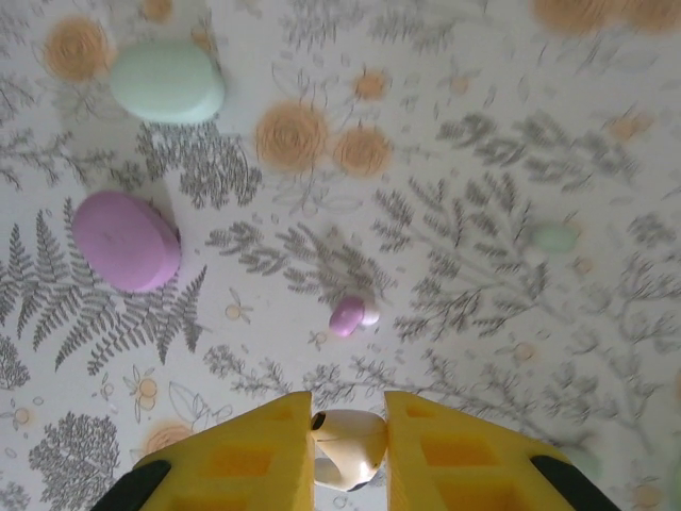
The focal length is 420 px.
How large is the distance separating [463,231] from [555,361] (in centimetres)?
8.4

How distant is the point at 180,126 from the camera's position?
9.58 inches

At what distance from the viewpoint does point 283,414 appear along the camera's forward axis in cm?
8.0

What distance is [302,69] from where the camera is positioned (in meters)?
0.238

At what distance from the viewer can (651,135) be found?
8.57 inches

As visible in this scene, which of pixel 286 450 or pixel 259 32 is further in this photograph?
pixel 259 32

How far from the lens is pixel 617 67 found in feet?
0.725

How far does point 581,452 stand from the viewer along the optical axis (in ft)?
0.698

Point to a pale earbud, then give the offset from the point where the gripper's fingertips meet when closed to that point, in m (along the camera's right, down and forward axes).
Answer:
(352, 449), offset (0.001, 0.003, -0.010)

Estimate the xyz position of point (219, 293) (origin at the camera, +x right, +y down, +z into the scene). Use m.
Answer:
(-0.071, 0.022, 0.237)

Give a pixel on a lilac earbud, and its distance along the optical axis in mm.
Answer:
(346, 315), 216 mm

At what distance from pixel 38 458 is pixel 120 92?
21.8 cm

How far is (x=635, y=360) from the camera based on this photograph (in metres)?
0.214

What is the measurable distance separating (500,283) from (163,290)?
0.622 ft

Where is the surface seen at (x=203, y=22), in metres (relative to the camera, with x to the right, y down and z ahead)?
(-0.083, -0.138, 0.245)

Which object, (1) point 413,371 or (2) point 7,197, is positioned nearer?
(1) point 413,371

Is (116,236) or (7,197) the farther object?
(7,197)

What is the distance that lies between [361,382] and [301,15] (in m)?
0.212

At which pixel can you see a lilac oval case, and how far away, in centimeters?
(127, 241), 21.7 centimeters

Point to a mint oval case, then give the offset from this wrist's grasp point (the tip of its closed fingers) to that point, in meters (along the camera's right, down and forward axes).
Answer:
(167, 81), offset (-0.094, -0.127, 0.124)

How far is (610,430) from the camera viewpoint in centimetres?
21.4
